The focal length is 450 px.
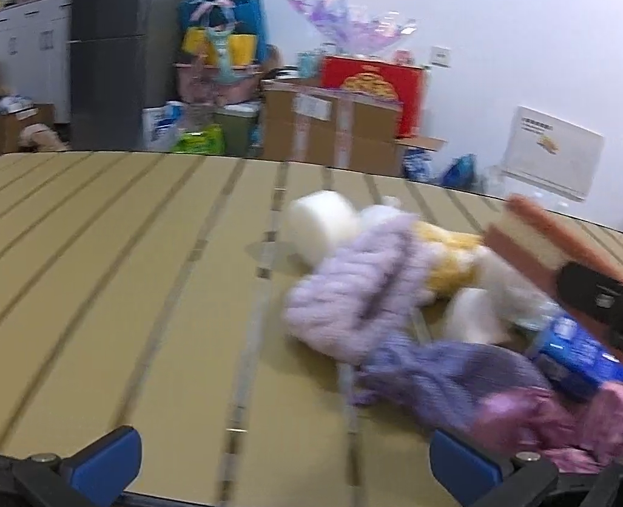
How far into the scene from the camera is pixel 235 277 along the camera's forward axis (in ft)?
1.166

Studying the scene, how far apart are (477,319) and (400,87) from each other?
5.018 ft

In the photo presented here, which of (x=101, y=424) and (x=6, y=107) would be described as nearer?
(x=101, y=424)

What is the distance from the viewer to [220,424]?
0.718ft

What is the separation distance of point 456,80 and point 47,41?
2.424 metres

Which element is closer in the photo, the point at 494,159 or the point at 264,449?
the point at 264,449

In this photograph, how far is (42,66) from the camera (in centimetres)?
241.3

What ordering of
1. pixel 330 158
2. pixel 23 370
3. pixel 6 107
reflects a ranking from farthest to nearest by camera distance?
pixel 6 107 → pixel 330 158 → pixel 23 370

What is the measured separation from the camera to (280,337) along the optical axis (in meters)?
0.292

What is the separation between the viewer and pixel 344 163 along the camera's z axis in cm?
166.9

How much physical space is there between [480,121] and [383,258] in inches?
78.21

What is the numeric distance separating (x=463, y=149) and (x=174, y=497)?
2.136 metres

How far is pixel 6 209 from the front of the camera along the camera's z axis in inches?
17.30

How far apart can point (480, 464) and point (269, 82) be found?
172.1 cm

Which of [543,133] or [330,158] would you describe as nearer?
[330,158]

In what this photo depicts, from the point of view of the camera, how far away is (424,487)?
7.73 inches

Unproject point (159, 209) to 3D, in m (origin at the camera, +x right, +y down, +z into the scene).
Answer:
(-0.161, -0.050, 0.466)

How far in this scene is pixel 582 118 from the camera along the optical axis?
1795mm

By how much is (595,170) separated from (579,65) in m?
0.500

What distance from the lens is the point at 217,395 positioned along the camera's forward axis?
0.237 m

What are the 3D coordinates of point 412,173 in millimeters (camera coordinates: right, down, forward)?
(454, -369, 2005)

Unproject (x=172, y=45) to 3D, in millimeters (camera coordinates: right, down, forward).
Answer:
(-672, -1066, 2045)

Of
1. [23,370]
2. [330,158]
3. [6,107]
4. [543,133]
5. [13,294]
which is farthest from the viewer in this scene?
[6,107]
